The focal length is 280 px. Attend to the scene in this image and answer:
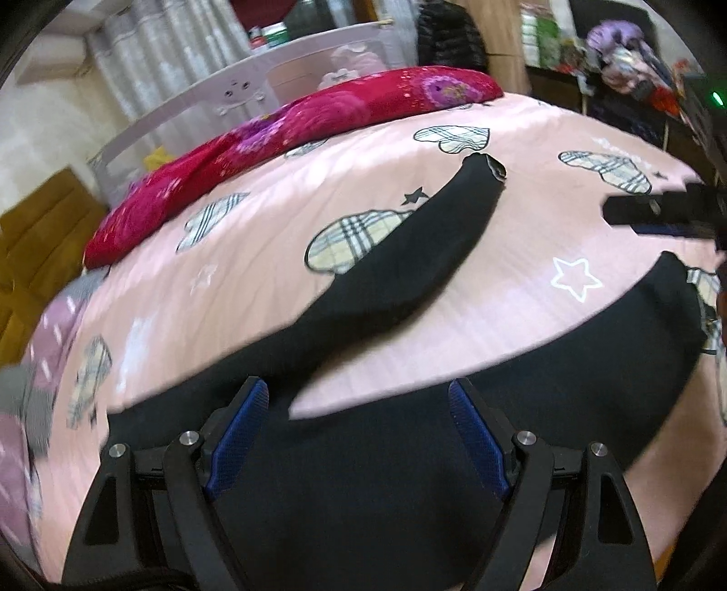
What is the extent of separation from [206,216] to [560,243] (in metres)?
0.73

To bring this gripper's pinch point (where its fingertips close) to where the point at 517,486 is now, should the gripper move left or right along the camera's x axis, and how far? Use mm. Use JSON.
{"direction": "right", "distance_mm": 42}

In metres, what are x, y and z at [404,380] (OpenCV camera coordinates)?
(0.041, 0.063, 0.233)

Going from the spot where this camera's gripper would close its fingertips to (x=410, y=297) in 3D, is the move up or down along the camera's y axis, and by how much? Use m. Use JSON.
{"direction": "up", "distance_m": 0.044}

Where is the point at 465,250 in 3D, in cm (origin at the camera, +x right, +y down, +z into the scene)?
(12.5, -6.5, 30.5)

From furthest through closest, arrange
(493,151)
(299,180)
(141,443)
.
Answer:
(299,180)
(493,151)
(141,443)

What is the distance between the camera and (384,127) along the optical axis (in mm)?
672

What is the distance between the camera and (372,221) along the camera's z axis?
0.40 m

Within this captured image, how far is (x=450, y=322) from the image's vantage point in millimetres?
257

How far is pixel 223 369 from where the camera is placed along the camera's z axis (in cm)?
25.2

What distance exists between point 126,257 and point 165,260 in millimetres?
337

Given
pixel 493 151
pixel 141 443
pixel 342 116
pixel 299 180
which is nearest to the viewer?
pixel 141 443

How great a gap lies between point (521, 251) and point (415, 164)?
0.984ft

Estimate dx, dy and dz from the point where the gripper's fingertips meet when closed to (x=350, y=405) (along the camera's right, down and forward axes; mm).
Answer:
(-5, 48, 97)

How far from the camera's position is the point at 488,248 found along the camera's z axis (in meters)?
0.30

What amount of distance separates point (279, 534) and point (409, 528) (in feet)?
0.33

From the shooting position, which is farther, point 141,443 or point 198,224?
point 198,224

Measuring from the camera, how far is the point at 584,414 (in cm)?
15.1

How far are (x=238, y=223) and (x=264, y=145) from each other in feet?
1.11

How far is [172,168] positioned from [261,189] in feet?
1.60

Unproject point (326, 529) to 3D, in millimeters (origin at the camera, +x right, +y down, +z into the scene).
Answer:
(-22, 162, 156)

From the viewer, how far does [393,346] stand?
25.9cm

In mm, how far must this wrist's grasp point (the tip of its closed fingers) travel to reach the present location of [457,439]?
107

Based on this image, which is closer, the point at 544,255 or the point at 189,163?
the point at 544,255

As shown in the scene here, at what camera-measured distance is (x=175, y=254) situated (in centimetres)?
53.6

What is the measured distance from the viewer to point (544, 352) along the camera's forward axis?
0.20 metres

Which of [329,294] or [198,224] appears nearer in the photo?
[329,294]
